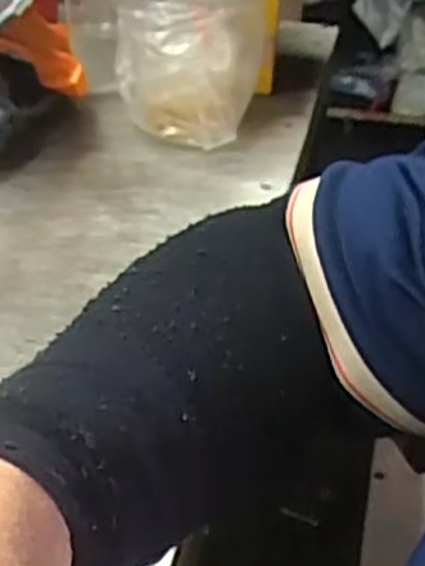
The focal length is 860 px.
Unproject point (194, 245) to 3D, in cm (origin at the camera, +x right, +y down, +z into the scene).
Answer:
(-0.7, -1.3, 31.4)

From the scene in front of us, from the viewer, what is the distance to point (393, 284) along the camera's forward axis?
0.293m

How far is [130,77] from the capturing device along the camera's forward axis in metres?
0.813

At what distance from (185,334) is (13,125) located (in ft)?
1.757

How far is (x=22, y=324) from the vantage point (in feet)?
1.707

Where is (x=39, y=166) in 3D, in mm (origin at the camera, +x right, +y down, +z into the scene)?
(-152, -102, 758)

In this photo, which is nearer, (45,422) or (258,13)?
(45,422)

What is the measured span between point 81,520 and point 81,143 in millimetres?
633

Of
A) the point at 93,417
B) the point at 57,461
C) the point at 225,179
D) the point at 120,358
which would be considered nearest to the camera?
the point at 57,461

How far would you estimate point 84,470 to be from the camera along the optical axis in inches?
8.14

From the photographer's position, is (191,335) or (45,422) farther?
(191,335)

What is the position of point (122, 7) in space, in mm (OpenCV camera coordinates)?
(-78, -238, 762)

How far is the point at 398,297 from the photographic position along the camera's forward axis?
29.4cm

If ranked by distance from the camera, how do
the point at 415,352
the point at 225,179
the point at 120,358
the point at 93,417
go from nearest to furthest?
1. the point at 93,417
2. the point at 120,358
3. the point at 415,352
4. the point at 225,179

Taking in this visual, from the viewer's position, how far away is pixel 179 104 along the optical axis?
31.61 inches

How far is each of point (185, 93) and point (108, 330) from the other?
1.877 feet

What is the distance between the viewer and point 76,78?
0.775 metres

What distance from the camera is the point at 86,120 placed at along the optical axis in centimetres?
83.2

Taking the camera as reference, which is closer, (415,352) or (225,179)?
(415,352)

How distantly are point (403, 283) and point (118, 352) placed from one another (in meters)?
0.100

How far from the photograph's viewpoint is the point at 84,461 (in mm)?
208

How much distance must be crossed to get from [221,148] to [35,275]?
290mm

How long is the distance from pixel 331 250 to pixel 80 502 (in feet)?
0.483
